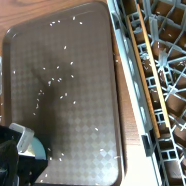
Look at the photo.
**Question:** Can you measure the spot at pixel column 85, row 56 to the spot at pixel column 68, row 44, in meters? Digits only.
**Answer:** 0.056

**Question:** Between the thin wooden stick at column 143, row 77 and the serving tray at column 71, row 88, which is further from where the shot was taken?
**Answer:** serving tray

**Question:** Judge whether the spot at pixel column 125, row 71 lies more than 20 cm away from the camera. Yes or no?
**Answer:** yes

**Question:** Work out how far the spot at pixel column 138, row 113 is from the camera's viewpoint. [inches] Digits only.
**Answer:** 9.0

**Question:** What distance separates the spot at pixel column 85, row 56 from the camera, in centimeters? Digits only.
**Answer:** 37.7

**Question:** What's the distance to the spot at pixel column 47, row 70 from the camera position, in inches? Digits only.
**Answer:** 16.3

